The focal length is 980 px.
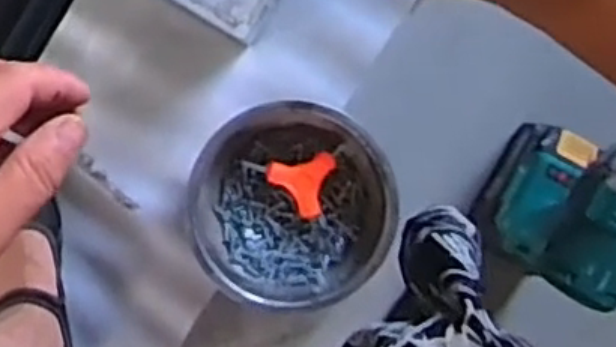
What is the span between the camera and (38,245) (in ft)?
2.82

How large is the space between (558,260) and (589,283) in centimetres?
2.4

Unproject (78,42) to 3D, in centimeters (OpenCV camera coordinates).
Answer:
(-21.0, -11.9, 88.0)

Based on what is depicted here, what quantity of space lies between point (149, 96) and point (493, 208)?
12.60 inches

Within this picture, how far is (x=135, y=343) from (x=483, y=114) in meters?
0.38

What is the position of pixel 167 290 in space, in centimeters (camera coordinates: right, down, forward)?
(-12.9, 10.7, 90.0)

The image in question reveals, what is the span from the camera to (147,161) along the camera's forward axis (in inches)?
35.01

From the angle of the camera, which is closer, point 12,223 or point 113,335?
point 12,223

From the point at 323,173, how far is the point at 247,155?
0.236ft

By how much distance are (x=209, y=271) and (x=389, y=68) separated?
243 mm

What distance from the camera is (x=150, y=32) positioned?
88.5cm

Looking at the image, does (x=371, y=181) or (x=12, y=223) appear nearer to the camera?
(x=12, y=223)

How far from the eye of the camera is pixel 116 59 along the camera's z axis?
2.903ft

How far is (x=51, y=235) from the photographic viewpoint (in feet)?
2.90

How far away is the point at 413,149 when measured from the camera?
0.92m

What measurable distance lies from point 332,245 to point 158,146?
183mm

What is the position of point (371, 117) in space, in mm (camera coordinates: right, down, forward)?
(58, -51, 904)

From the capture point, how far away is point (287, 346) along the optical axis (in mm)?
928

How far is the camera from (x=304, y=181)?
0.88 m

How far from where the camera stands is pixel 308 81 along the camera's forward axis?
2.934 feet
